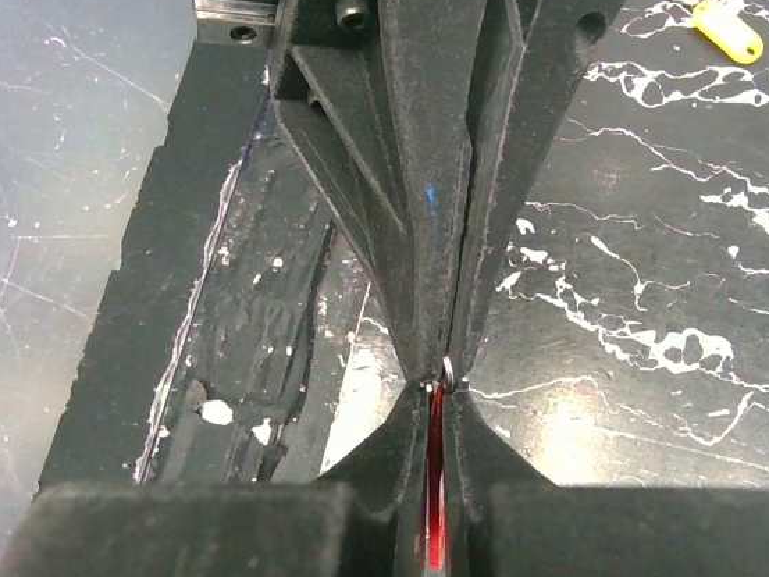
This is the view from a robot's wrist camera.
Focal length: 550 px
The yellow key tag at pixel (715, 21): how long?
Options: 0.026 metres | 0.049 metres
0.049 metres
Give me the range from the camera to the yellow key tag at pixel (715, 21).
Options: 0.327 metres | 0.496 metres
0.327 metres
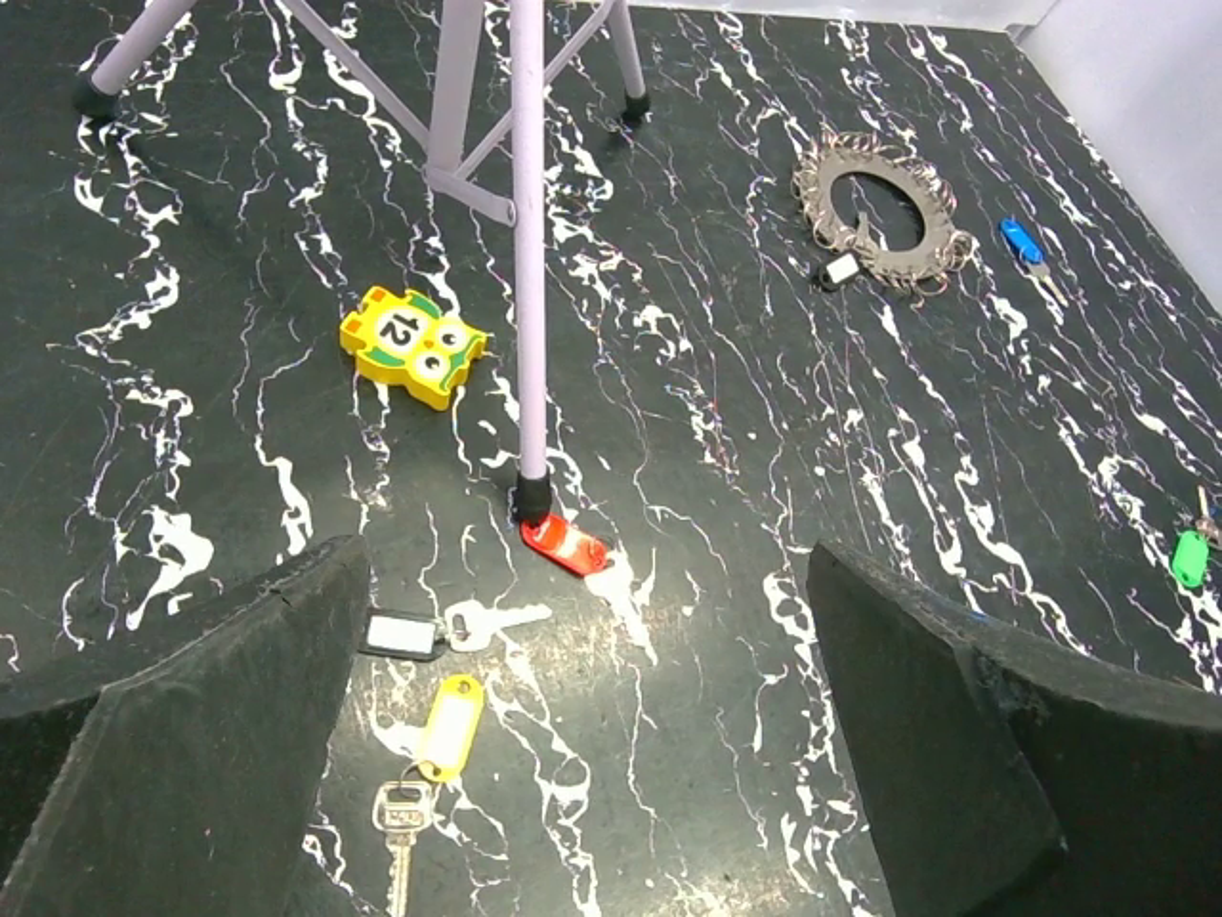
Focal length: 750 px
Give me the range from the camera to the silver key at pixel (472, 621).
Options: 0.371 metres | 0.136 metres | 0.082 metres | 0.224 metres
0.371 metres
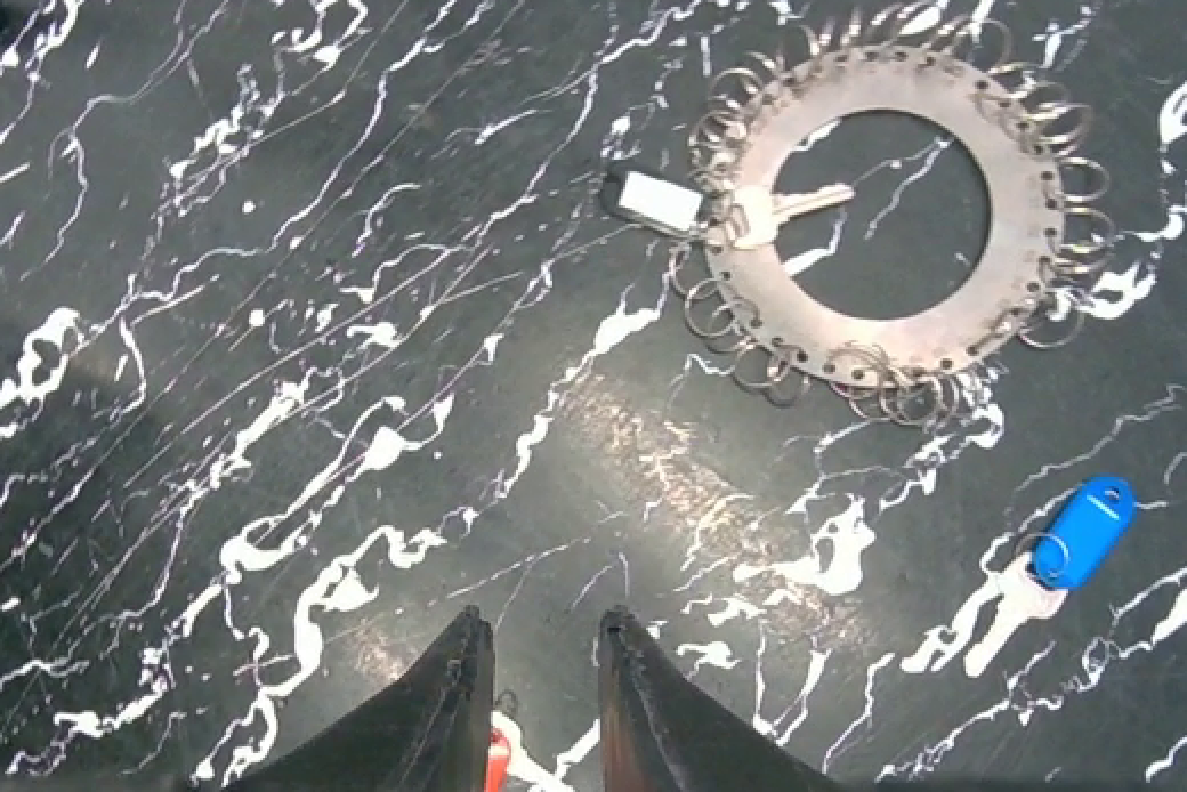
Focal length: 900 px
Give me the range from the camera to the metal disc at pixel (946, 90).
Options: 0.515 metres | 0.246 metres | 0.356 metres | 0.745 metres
0.356 metres
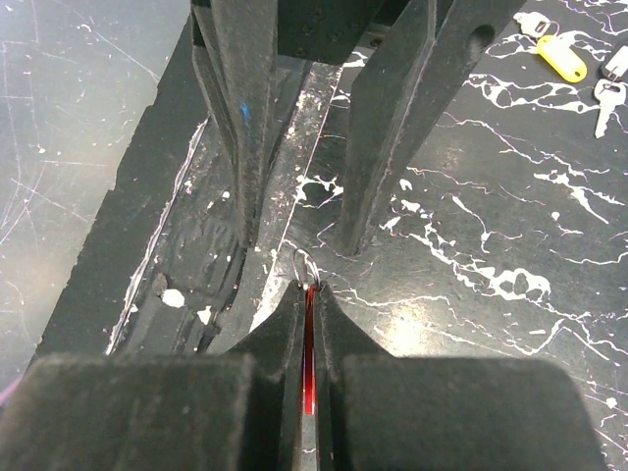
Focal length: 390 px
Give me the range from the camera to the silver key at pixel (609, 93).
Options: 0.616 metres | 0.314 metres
0.314 metres
